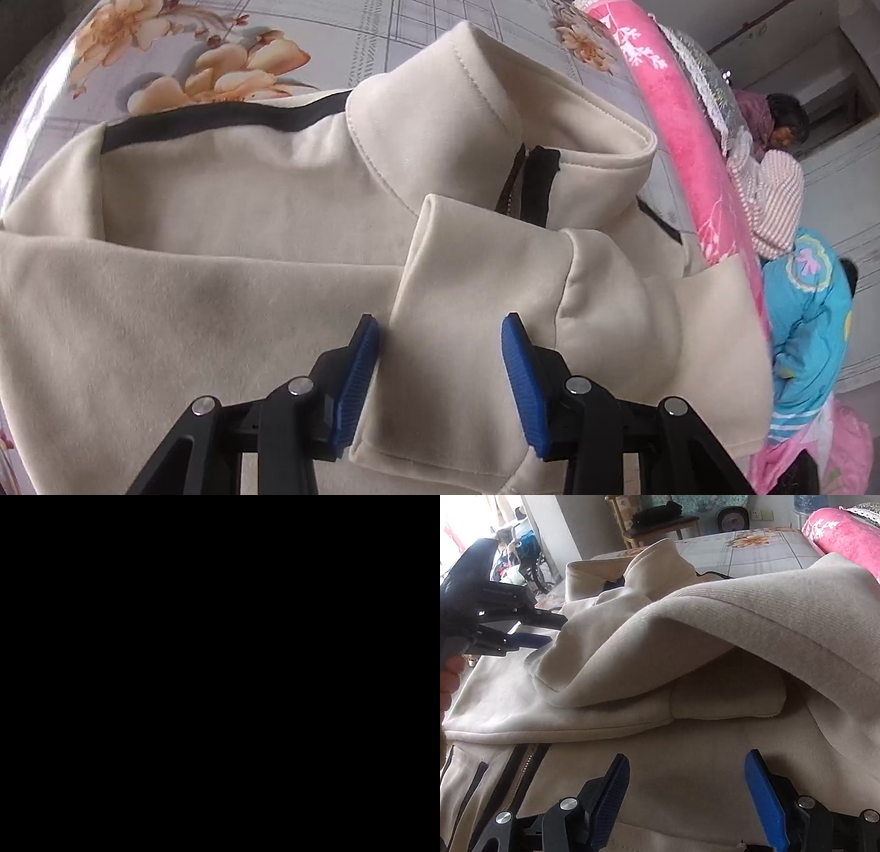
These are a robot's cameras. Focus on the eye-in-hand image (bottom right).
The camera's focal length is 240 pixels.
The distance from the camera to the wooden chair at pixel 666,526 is 113.0 centimeters.
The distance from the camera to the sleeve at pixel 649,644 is 10.8 centimeters.
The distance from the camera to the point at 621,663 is 12.1 centimeters.
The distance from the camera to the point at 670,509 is 120.3 centimeters.
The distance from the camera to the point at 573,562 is 28.8 centimeters.
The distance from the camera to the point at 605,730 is 14.2 centimeters.
